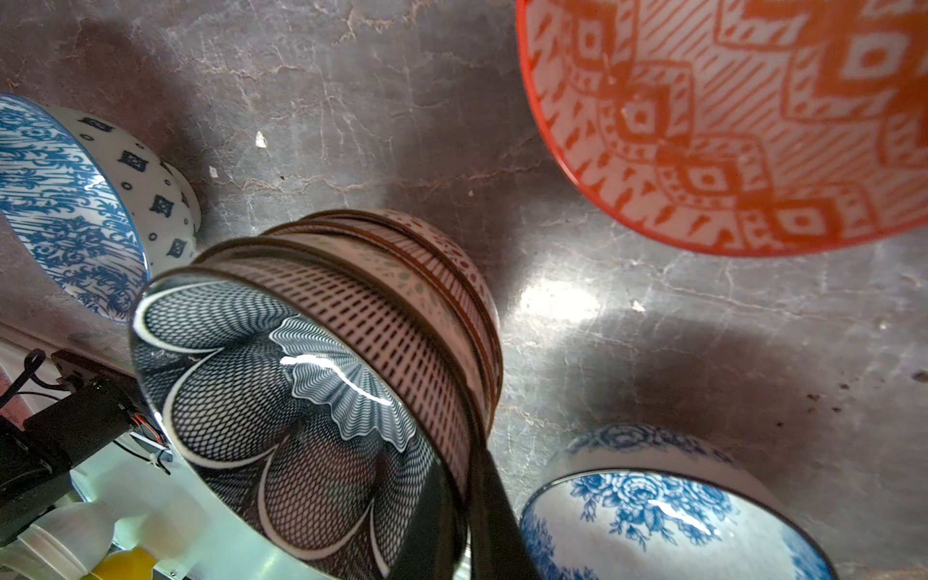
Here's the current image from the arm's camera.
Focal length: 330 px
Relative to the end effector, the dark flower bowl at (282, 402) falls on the left.
